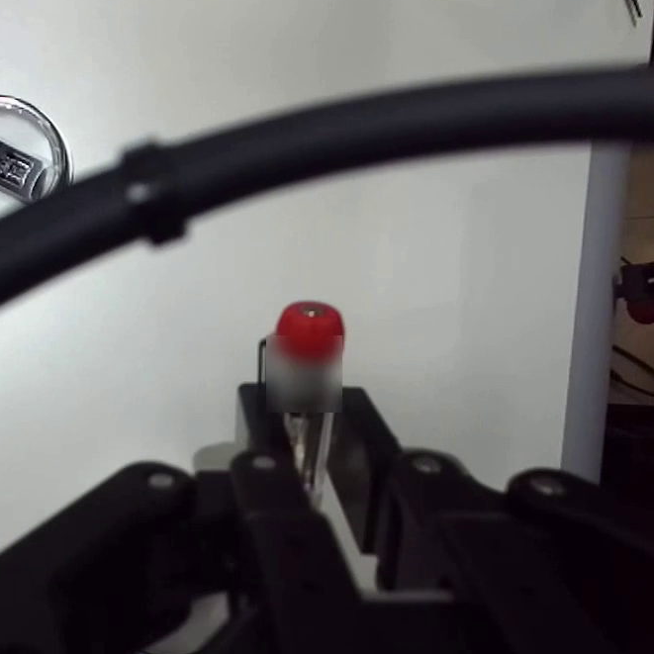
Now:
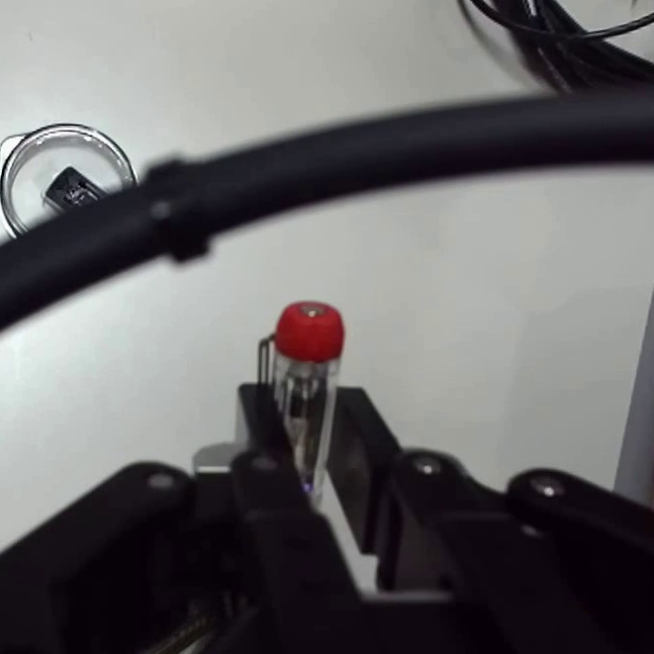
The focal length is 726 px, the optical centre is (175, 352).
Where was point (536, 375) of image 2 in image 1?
[485, 247]
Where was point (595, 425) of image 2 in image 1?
[548, 283]
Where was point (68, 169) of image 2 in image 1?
out of view
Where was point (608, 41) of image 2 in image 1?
out of view
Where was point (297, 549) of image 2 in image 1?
on the gripper
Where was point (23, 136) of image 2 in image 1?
out of view
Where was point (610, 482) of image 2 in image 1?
[569, 334]
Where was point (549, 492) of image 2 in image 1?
on the gripper
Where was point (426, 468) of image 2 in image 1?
on the gripper
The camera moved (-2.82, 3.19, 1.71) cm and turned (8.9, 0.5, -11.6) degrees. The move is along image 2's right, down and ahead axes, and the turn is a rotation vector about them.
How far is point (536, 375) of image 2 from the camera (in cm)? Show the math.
Match in image 1: (485, 247)
Lens distortion: small
Corrected for the turn = (485, 247) rotated by (-8.9, -0.5, 11.6) degrees = (480, 423)
Disparity in x = 480 - 536 = -56 px
Pixels from centre = 480 - 175 = 305 px
Depth = (focal length * move right - pixels from centre * move ahead) / disparity = (726 * (-2.82) - 305 * 1.71) / (-56) = (-2047.32 - 521.55) / (-56) = -2568.87 / (-56) = 45.9 cm
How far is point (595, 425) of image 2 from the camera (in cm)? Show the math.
Match in image 1: (548, 283)
Lens distortion: small
Corrected for the turn = (548, 283) rotated by (-8.9, -0.5, 11.6) degrees = (537, 471)
Disparity in x = 537 - 595 = -58 px
Pixels from centre = 537 - 175 = 362 px
Depth = (focal length * move right - pixels from centre * move ahead) / disparity = (726 * (-2.82) - 362 * 1.71) / (-58) = (-2047.32 - 619.02) / (-58) = -2666.34 / (-58) = 46.0 cm
